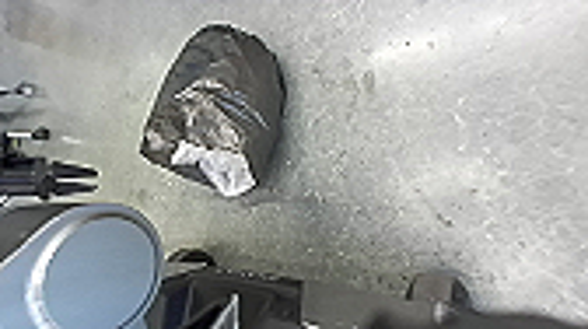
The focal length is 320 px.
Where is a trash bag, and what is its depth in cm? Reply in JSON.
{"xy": [211, 134], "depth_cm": 57.9}
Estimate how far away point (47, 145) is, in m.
1.57
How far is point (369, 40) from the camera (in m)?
0.63
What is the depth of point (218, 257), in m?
0.83
